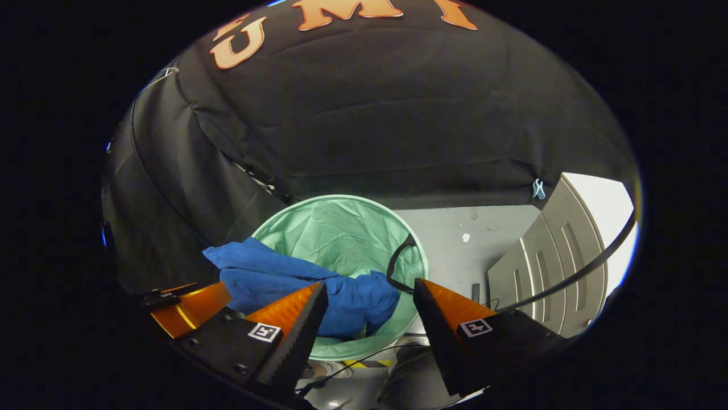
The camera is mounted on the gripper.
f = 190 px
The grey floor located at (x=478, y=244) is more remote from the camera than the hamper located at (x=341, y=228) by 16.0 inches.
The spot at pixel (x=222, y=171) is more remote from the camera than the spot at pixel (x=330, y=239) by 4.4 inches.
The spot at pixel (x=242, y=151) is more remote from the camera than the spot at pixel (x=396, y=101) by 7.2 inches.
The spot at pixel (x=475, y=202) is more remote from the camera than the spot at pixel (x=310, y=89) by 21.6 inches.
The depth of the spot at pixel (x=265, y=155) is 32.4 inches.
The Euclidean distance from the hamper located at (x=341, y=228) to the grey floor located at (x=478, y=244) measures 34.8 inches.
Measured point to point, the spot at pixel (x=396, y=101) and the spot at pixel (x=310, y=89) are 13.0 inches apart.
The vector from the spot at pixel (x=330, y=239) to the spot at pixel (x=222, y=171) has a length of 26.8 inches.
